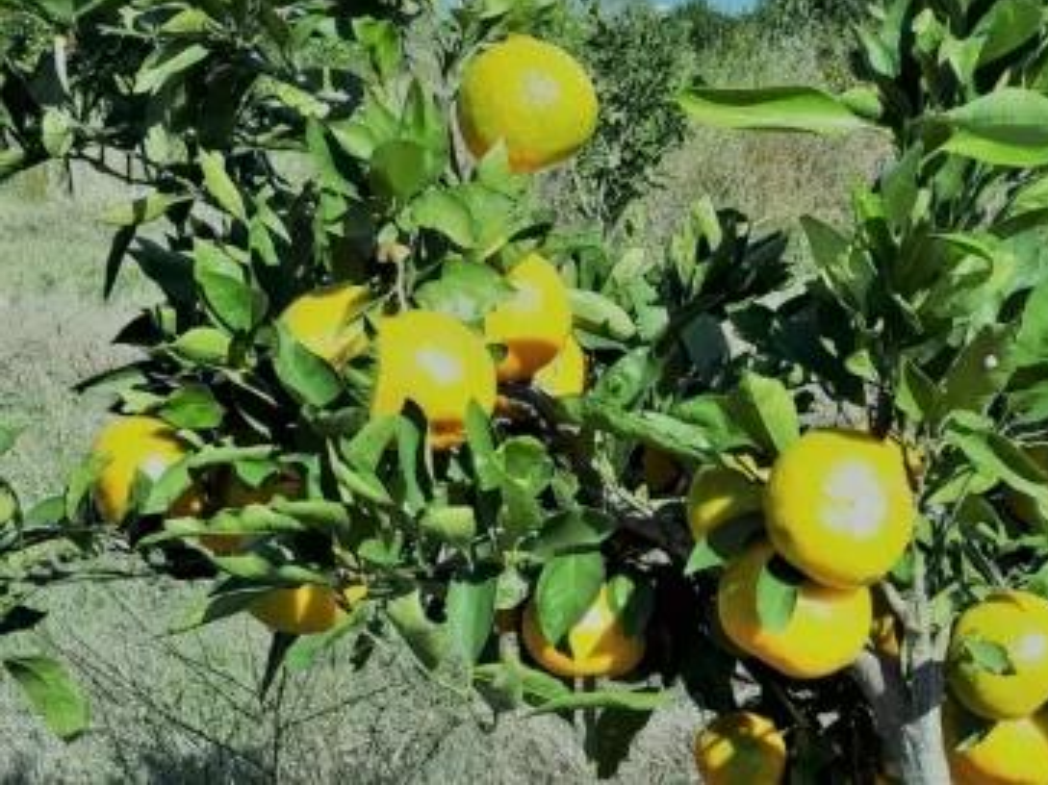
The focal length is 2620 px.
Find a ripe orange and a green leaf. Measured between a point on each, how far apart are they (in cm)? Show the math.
Ripe orange: at (841, 506), depth ≈ 122.3 cm
Green leaf: at (772, 111), depth ≈ 121.8 cm
Difference across the image ≈ 18.7 cm
Depth difference = 122.3 − 121.8 = 0.5 cm
Total distance = √(difference across the image² + depth difference²) = √(18.7² + 0.5²) = 18.7 cm
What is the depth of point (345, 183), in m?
1.271
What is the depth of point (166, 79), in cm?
132.9
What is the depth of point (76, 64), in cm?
137.8
